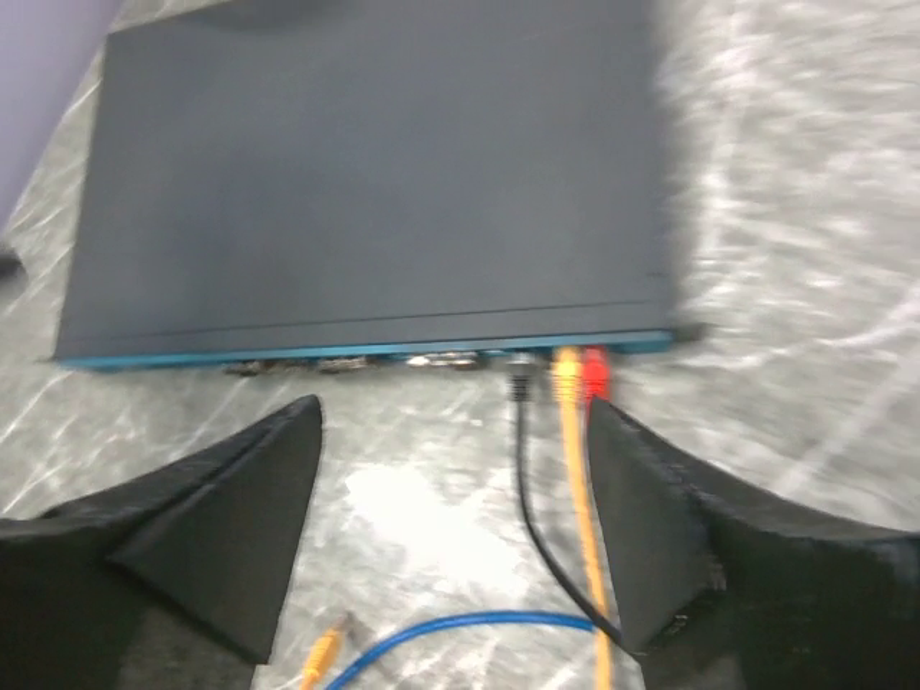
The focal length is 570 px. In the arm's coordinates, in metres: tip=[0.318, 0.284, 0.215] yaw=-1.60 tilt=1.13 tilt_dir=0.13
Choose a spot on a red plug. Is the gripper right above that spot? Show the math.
Red plug: pixel (595, 370)
Spot straight below the gripper: (570, 445)
Error right in the picture: about 0.018 m
Error up in the picture: about 0.041 m
Picture right, in the arm's axes = (cos(yaw), sin(yaw)) = (cos(-1.60), sin(-1.60)) = (-0.029, -1.000)
Picture up, in the arm's axes = (-sin(yaw), cos(yaw)) = (1.000, -0.029)
Move = error right * picture right + error up * picture up = 0.018 * (-0.029, -1.000) + 0.041 * (1.000, -0.029) = (0.040, -0.019) m
New position = tip + move = (0.318, 0.284) + (0.040, -0.019) = (0.358, 0.265) m
Distance to move = sqrt(0.040^2 + (-0.019)^2) = 0.044 m
Lined up (within 0.02 m)? 0.044 >= 0.02, so no
